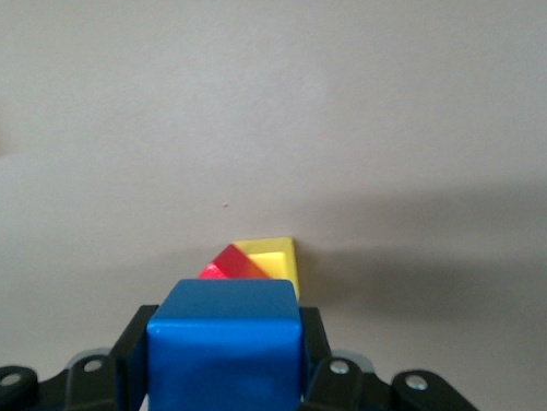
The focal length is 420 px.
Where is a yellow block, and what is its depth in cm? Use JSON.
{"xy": [272, 254], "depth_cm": 29.8}
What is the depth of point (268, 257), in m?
0.30
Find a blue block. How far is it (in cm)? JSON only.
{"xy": [224, 338], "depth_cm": 12.9}
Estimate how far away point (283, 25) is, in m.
0.32
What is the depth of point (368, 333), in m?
0.33
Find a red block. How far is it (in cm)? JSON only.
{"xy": [230, 265], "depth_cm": 27.3}
